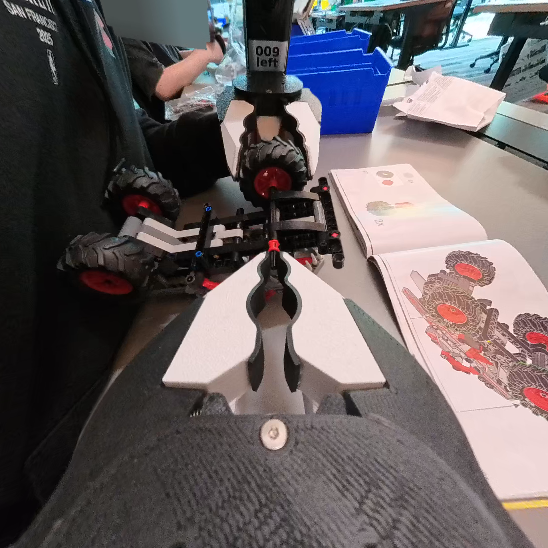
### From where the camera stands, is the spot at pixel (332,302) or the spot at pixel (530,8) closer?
the spot at pixel (332,302)

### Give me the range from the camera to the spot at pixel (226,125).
203 millimeters

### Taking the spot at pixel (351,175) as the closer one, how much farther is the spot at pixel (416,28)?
2140 millimeters

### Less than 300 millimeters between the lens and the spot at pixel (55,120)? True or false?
true

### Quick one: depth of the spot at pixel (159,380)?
64 millimeters

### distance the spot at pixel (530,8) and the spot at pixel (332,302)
2242 millimeters

